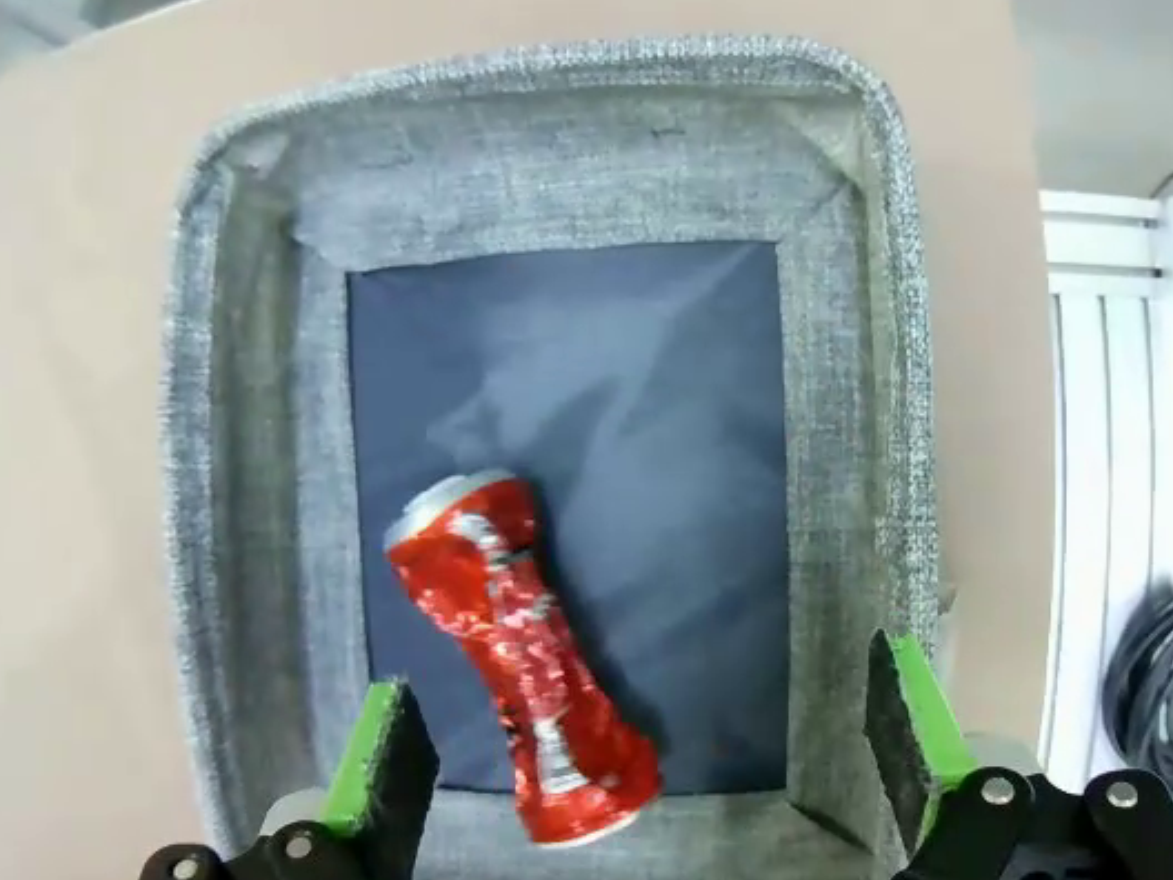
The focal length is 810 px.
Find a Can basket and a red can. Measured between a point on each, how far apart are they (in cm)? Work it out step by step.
Can basket: at (203, 478), depth ≈ 23.4 cm
Red can: at (525, 661), depth ≈ 24.8 cm
Gap in the image plane ≈ 11.7 cm
Depth gap = 24.8 − 23.4 = 1.4 cm
Straight-line distance = √(gap in the image plane² + depth gap²) = √(11.7² + 1.4²) = 11.8 cm
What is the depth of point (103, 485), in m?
0.325
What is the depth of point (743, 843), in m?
0.276
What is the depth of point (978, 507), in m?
0.275
